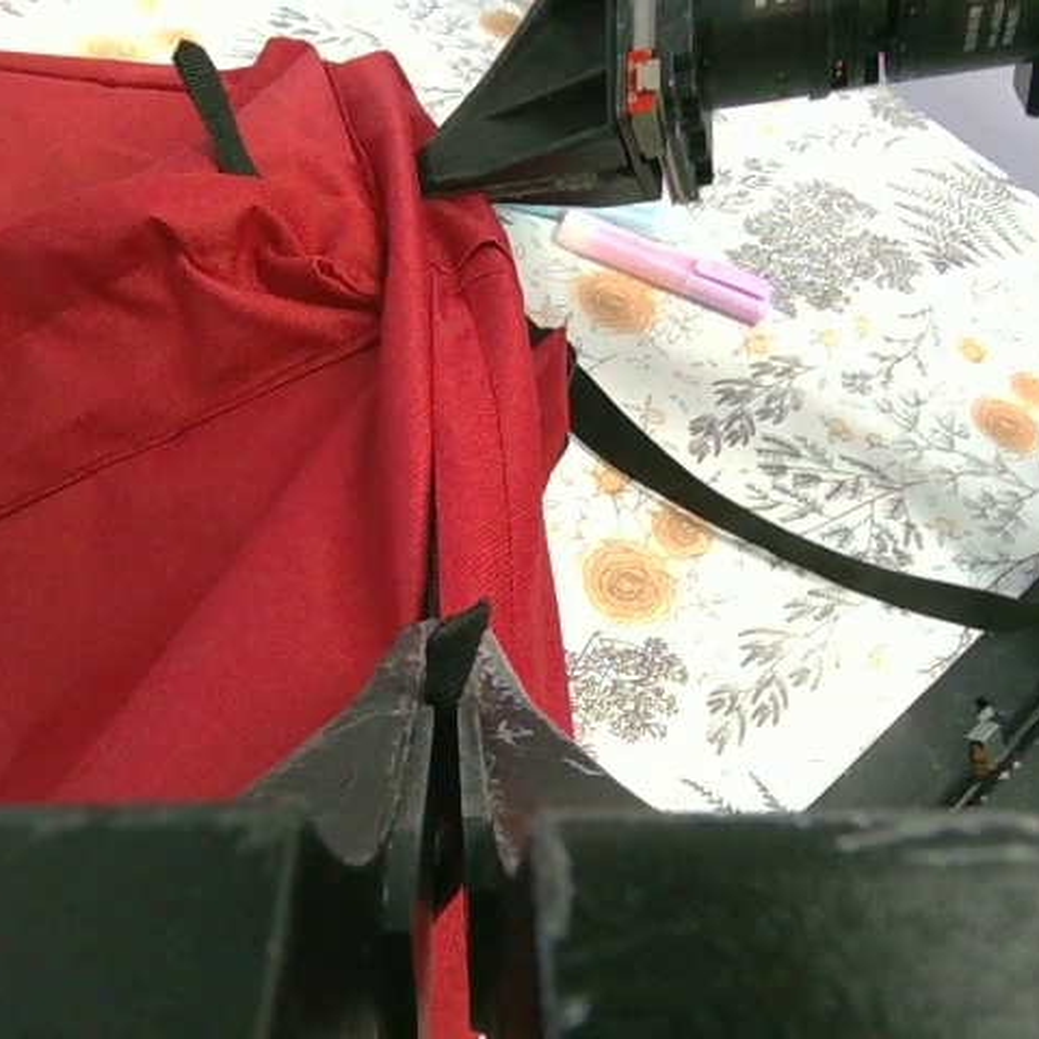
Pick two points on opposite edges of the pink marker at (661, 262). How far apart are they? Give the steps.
Actual size ≈ 12.1 cm
Opposite edges: (562, 221), (772, 308)
Apparent size = √((772 − 562)² + (308 − 221)²) = 227 px
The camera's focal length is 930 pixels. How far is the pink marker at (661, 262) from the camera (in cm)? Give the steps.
Distance from the camera = focal length × actual size ÷ apparent size = 930 × 12.1 ÷ 227 = 49.6 cm
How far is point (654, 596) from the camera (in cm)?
38.3
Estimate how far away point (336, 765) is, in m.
0.089
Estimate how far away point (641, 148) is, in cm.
29.0
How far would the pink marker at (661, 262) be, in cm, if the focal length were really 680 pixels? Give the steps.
Distance from the camera = focal length × actual size ÷ apparent size = 680 × 12.1 ÷ 227 = 36.2 cm
